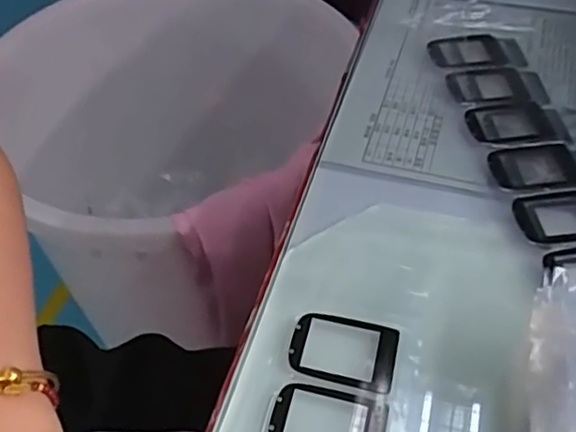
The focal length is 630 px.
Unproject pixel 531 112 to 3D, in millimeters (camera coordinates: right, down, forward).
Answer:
(162, -69, 429)

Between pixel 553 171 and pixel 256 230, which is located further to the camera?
pixel 256 230

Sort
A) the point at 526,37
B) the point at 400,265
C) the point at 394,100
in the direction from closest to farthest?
the point at 400,265
the point at 394,100
the point at 526,37

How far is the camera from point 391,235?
1.202 feet

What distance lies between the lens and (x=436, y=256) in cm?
35.4

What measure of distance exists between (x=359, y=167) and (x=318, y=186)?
31 mm

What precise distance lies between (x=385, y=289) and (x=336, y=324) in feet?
0.11

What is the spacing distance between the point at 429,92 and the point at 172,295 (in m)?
0.36

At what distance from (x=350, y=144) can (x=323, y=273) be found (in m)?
0.10

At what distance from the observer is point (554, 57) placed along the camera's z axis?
48.4 cm

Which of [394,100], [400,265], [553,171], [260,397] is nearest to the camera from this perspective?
[260,397]

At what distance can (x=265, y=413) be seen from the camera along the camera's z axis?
0.957 feet

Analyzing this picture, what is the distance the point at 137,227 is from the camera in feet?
2.07

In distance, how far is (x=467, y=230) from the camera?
367 mm

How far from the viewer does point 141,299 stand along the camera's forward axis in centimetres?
67.7

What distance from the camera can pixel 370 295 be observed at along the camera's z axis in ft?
1.08

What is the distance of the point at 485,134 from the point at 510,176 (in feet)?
0.12

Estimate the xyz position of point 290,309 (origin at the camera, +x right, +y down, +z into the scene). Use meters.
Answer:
(0.001, 0.048, 0.326)

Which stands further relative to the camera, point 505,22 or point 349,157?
point 505,22

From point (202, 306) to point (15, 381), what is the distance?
425 mm

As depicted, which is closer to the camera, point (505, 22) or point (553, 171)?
point (553, 171)

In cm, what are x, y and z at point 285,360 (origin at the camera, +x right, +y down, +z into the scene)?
(-0.1, 7.1, 30.9)

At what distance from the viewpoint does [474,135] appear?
41.7 centimetres
